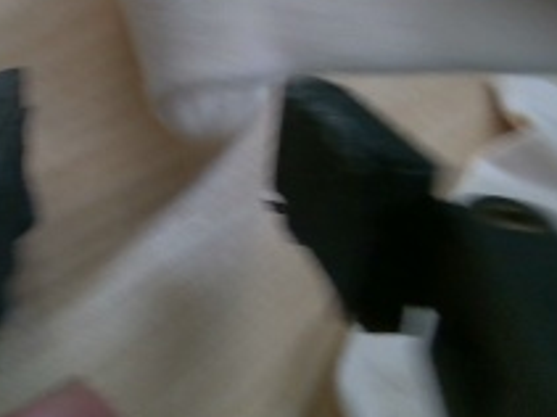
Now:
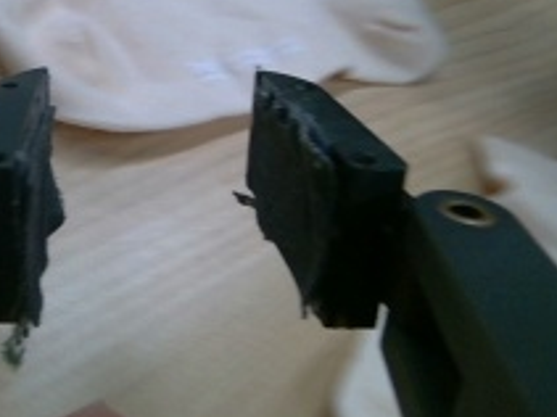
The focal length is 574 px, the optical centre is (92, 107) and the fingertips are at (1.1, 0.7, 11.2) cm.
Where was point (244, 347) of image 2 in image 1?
[236, 319]
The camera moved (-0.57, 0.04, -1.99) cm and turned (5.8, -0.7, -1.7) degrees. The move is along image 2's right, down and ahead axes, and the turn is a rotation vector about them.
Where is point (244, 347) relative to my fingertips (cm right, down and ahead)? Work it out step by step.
In image 1: (236, 319)
Lens distortion: small
With the camera's turn undone = (236, 319) rotated by (-5.8, 0.7, 1.7) degrees = (243, 393)
Shift in y = 393 - 347 = 46 px
Pixels from centre = 393 - 107 = 286 px
Depth = (focal length · move down - pixels from centre · move ahead) / shift = (574 · 0.04 - 286 · (-1.99)) / 46 = (22.96 - (-569.14)) / 46 = 592.1 / 46 = 12.9 cm
Right of the camera = (x - centre x) · depth / focal length = (244 - 92) · 12.9 / 574 = 3.4 cm
Down from the camera = (y - centre y) · depth / focal length = (347 - 107) · 12.9 / 574 = 5.4 cm
From the fingertips = (right, down, depth) - fingertips = (3.4, 5.4, 12.9) - (1.1, 0.7, 11.2) = (2.3, 4.7, 1.7) cm
Between the fingers? no
